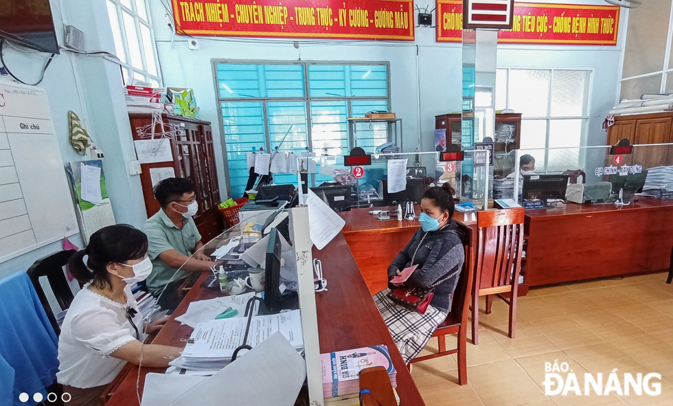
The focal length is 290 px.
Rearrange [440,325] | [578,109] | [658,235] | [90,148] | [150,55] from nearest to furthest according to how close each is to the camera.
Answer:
[440,325], [90,148], [658,235], [150,55], [578,109]

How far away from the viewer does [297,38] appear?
437cm

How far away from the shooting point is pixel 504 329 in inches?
83.7

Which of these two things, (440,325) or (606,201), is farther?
(606,201)

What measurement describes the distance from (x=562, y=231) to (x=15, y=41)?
3918 millimetres

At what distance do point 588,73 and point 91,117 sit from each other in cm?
754

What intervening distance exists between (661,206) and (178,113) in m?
4.87

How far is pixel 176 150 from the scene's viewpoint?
9.07ft

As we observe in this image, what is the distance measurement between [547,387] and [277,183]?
4.17m

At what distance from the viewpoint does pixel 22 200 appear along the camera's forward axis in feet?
4.94

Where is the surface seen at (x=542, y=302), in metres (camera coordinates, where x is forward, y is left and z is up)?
(2.42, -1.74, -0.84)

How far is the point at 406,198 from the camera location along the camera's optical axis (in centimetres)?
255

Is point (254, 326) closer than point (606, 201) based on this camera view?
Yes

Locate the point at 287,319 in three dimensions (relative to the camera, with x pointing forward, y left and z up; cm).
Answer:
(90, 15, -36)

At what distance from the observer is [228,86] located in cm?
444

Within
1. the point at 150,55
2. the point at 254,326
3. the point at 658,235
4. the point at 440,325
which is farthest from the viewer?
the point at 150,55

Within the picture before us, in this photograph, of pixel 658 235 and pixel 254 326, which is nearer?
pixel 254 326

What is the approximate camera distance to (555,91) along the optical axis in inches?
213

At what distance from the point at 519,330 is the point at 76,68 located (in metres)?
3.68

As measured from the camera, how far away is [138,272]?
1.00 m

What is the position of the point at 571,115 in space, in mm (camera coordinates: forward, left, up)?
(5496, -4478, 1678)

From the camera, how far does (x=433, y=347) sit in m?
1.98

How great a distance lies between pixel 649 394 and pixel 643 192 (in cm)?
240
